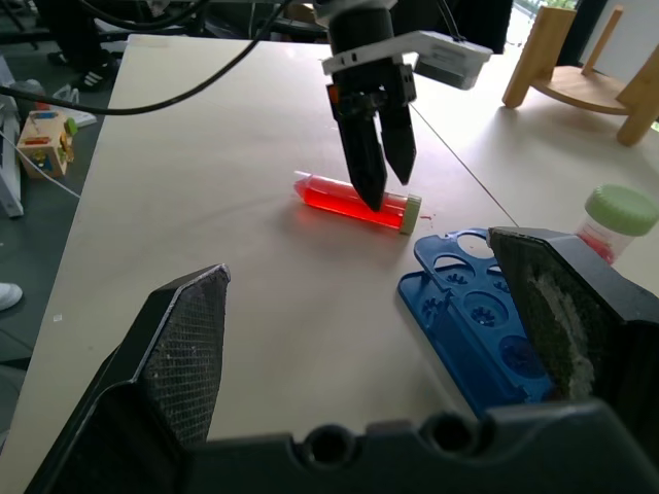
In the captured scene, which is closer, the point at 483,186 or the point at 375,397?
the point at 375,397

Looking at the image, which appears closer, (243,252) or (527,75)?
(243,252)

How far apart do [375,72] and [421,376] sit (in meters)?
0.201

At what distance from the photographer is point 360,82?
276 mm

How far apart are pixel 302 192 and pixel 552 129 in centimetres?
47.0

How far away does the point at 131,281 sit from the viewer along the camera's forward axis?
0.878 ft

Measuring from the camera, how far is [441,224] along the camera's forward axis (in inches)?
14.78

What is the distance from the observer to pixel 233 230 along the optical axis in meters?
0.320

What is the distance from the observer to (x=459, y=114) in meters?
0.585

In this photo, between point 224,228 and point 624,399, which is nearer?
point 624,399

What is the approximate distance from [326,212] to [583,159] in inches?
16.46

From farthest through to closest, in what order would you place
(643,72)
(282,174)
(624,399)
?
(643,72) → (282,174) → (624,399)

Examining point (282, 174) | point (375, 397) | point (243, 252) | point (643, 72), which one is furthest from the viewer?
point (643, 72)

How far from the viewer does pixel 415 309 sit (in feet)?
0.936

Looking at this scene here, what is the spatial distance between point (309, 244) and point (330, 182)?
62 millimetres

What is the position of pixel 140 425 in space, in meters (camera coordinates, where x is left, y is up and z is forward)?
(0.028, -0.028, 0.062)

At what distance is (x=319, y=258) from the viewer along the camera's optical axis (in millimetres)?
314

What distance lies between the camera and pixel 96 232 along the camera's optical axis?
29.4 cm

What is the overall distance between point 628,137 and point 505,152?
20.0 cm

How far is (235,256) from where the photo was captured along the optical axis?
301 millimetres

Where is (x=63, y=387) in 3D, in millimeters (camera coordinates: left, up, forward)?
(139, -75, 213)

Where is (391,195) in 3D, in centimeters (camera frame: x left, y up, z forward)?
(-5.7, 4.4, 34.7)

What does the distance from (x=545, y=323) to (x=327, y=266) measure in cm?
23.6
